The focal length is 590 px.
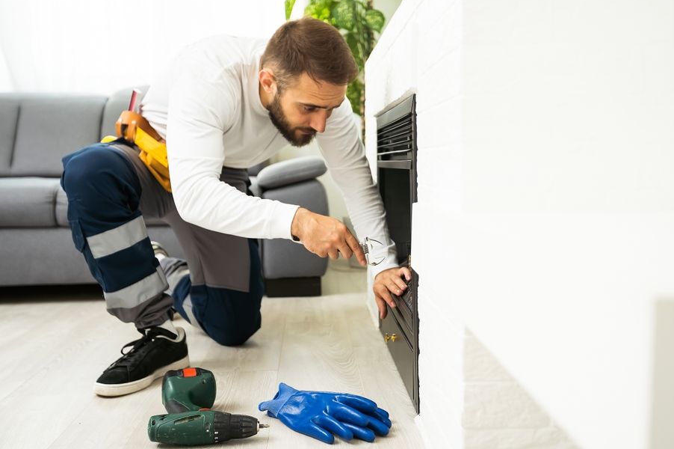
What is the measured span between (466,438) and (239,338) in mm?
1164

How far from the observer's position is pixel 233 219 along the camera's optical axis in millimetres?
1484

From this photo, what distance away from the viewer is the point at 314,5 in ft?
11.5

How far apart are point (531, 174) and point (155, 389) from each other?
1.22 meters

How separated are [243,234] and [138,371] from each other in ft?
1.67

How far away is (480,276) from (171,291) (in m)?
1.80

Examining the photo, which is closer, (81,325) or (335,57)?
(335,57)

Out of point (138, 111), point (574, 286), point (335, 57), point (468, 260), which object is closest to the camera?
point (574, 286)

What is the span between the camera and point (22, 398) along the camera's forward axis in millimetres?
1573

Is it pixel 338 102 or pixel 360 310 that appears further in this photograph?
pixel 360 310

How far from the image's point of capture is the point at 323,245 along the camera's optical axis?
1.40m

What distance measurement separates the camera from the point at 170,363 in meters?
1.74

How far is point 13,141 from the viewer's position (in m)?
3.35

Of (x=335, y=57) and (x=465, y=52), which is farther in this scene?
(x=335, y=57)

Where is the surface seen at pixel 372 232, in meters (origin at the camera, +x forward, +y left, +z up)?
(1.75, -0.11, -0.02)

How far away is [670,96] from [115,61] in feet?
11.7

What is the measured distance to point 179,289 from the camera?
2.12 metres

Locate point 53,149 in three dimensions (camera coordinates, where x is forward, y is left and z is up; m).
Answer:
(3.31, 1.59, 0.42)

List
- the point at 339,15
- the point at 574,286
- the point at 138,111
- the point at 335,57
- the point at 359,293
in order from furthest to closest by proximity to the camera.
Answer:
the point at 339,15, the point at 359,293, the point at 138,111, the point at 335,57, the point at 574,286

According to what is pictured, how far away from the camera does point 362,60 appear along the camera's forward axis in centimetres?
353

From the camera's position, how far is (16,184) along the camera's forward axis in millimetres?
2745

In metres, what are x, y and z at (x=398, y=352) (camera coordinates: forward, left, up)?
(1.68, -0.18, -0.37)

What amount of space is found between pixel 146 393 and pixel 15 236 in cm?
149
